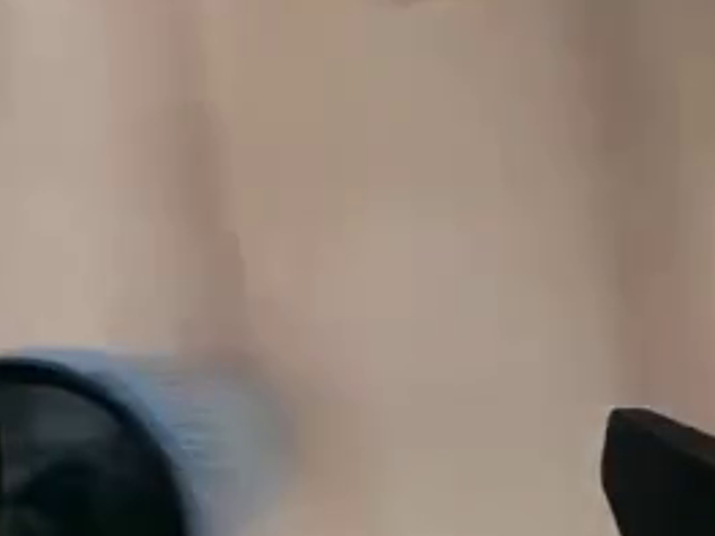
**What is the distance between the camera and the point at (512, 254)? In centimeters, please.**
28.5

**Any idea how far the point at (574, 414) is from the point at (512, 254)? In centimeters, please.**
5.2

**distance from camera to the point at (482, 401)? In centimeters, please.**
28.0

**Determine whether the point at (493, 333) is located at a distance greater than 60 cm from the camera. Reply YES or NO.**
NO

